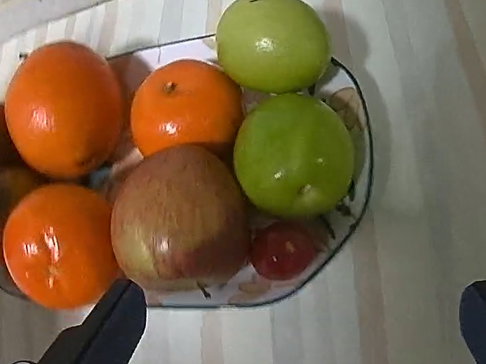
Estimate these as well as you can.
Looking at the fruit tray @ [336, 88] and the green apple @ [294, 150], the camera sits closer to the green apple.
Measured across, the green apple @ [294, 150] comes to 0.052 m.
